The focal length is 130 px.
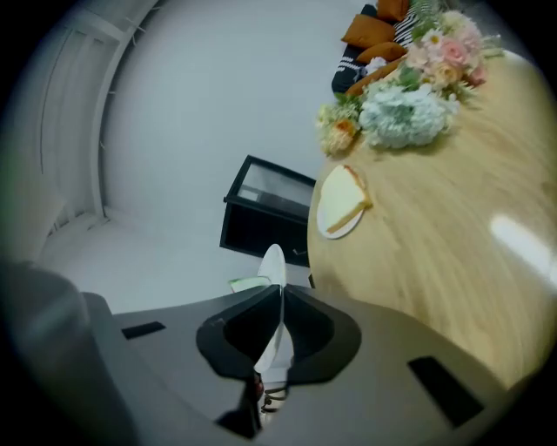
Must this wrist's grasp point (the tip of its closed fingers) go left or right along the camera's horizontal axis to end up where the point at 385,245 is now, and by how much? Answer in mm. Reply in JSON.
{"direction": "right", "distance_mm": 156}

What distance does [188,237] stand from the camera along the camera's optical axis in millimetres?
1151

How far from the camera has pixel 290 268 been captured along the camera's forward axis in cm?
135.3

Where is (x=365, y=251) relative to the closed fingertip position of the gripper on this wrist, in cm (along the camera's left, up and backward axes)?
(-14.3, 0.4, -8.4)

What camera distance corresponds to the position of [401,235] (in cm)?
14.0

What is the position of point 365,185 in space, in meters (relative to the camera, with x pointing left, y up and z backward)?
(-0.160, 0.070, -0.226)

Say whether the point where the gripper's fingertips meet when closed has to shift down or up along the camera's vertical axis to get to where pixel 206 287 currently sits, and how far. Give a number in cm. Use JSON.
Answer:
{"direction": "down", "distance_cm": 49.6}

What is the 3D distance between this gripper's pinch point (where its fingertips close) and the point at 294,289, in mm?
20

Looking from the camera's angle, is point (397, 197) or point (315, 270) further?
point (315, 270)

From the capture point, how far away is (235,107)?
0.742 meters

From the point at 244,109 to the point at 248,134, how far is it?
19.4 cm

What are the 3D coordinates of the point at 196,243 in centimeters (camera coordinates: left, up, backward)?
(88.0, -22.9, -118.9)

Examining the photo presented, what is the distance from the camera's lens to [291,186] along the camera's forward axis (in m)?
0.933

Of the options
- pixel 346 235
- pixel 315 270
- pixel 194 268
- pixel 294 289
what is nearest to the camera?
pixel 294 289

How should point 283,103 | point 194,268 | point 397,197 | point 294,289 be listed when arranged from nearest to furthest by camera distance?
point 294,289, point 397,197, point 283,103, point 194,268

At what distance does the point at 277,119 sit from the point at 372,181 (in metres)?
0.920

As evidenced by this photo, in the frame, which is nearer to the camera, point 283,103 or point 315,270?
point 315,270

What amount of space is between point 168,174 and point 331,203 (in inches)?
50.66

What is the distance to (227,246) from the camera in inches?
33.39

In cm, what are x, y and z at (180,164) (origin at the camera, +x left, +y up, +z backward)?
(82.8, 46.1, -86.1)

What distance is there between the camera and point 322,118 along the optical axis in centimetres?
24.4

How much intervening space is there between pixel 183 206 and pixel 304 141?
1166 mm

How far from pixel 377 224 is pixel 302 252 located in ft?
2.960

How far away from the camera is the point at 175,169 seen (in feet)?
2.855

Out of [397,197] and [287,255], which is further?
[287,255]

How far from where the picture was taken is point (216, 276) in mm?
1037

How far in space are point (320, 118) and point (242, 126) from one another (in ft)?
2.683
